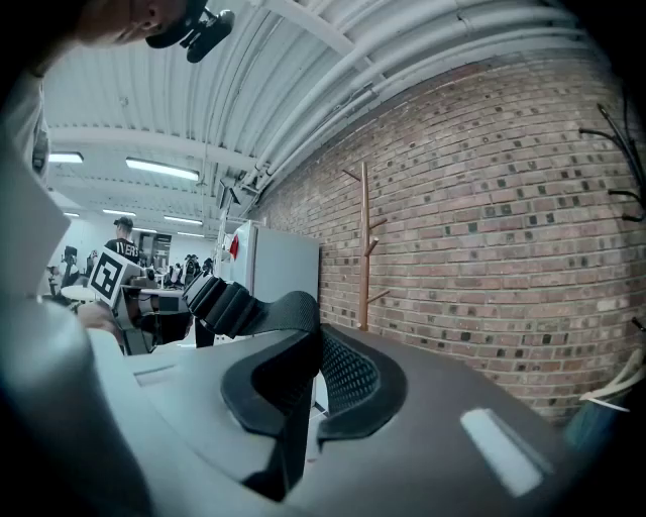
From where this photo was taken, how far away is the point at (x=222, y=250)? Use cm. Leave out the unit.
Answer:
204.9
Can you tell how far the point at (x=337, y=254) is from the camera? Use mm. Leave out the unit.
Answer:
1100
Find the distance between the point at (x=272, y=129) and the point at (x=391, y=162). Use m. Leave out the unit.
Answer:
1.656
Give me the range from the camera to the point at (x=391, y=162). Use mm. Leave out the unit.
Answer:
808
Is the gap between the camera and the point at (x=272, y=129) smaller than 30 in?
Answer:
Nope
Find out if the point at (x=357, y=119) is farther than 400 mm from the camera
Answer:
Yep
